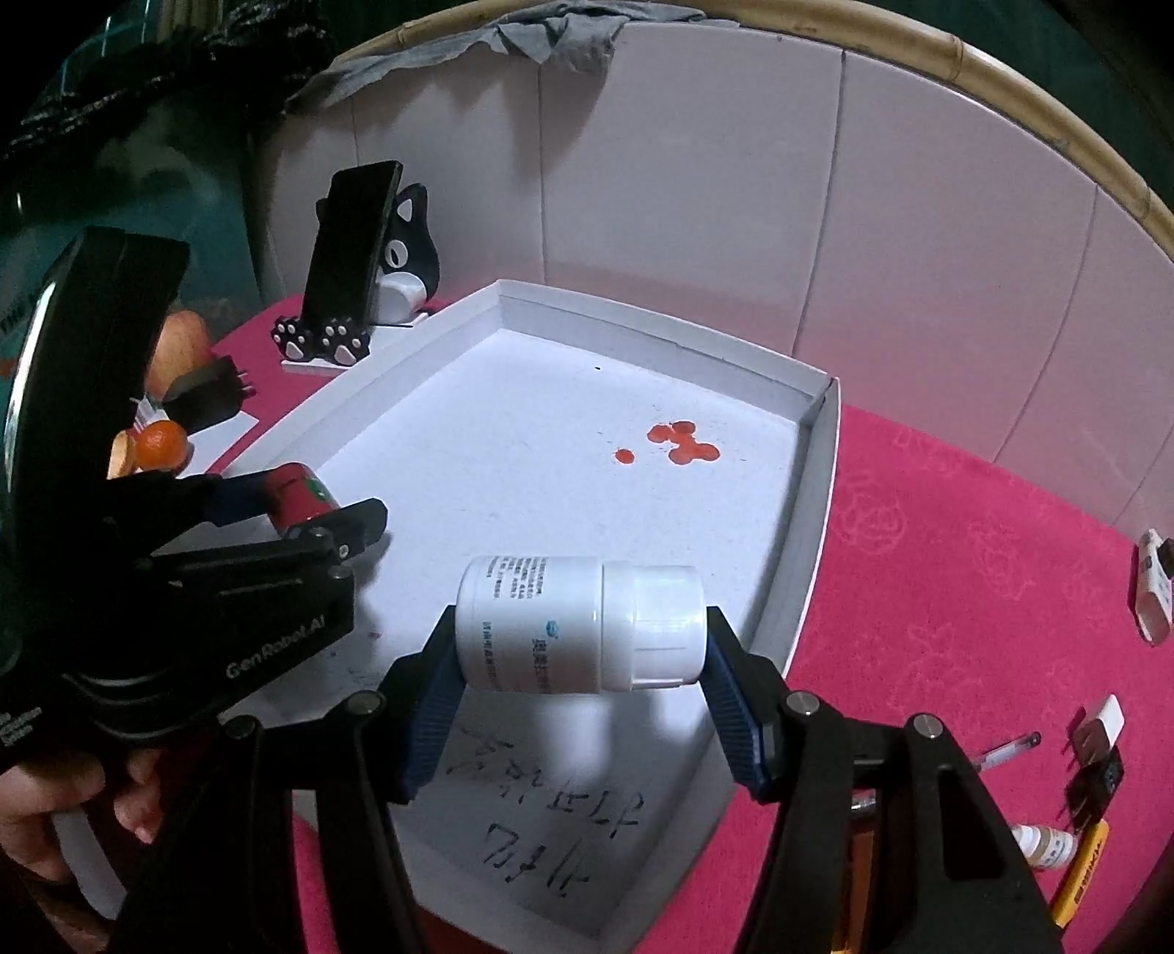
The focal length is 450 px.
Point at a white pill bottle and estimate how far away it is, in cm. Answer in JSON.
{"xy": [540, 624], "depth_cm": 9.7}
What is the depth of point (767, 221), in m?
0.230
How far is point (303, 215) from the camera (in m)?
0.356
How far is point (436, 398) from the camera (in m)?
0.275
